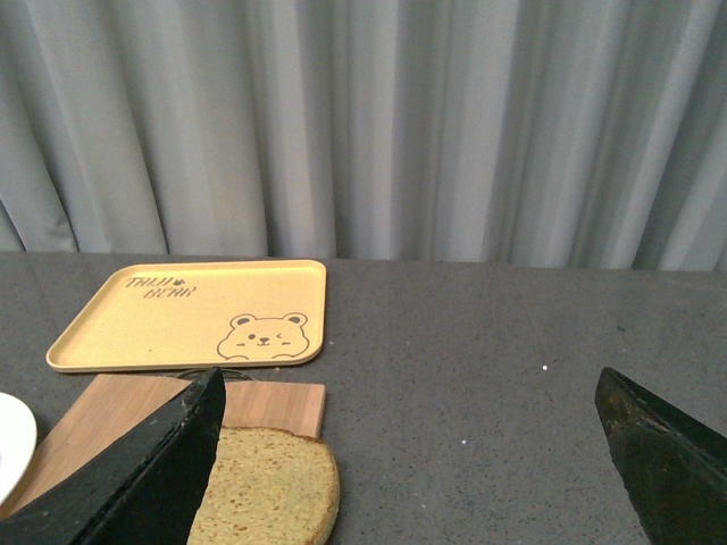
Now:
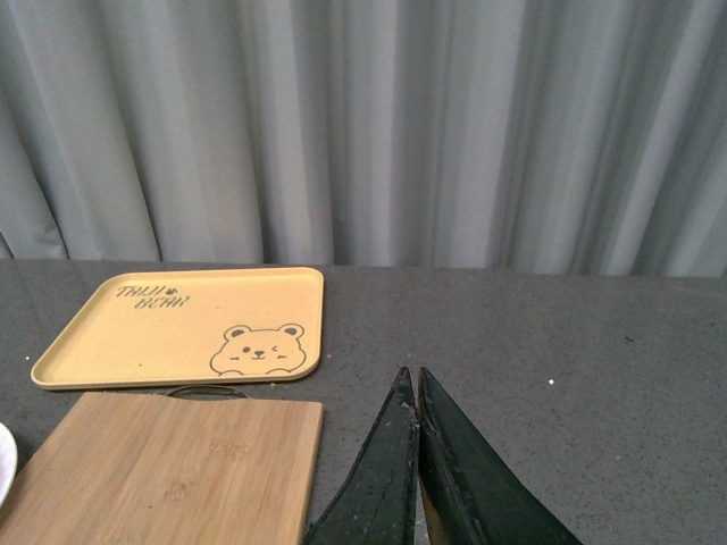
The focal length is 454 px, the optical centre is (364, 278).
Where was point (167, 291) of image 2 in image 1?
[175, 282]
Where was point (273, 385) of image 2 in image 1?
[277, 369]
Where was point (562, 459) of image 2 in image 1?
[554, 438]
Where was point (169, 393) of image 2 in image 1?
[179, 376]
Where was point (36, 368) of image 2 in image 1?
[51, 352]
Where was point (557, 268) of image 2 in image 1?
[555, 261]
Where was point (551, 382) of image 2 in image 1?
[545, 367]
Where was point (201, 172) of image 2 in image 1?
[208, 166]
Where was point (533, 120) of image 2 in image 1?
[529, 118]
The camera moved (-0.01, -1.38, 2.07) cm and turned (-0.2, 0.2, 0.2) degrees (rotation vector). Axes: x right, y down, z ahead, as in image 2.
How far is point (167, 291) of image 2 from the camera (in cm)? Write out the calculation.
Match in image 1: (175, 282)
Lens distortion: small
Without the rotation = (175, 282) rotated by (0.2, -0.2, -0.2) degrees = (173, 281)
Disparity in y = 281 - 291 = -10 px
Pixels from centre = 281 - 278 = 3 px
Depth = (focal length * move down - pixels from centre * move ahead) / disparity = (454 * (-1.38) - 3 * 2.07) / (-10) = (-626.52 - 6.21) / (-10) = -632.73 / (-10) = 63.3 cm
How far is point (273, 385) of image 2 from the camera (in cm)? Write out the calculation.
Match in image 1: (277, 369)
Lens distortion: small
Without the rotation = (277, 369) rotated by (0.2, -0.2, -0.2) degrees = (276, 368)
Disparity in y = 368 - 385 = -17 px
Pixels from centre = 368 - 278 = 90 px
Depth = (focal length * move down - pixels from centre * move ahead) / disparity = (454 * (-1.38) - 90 * 2.07) / (-17) = (-626.52 - 186.3) / (-17) = -812.82 / (-17) = 47.8 cm
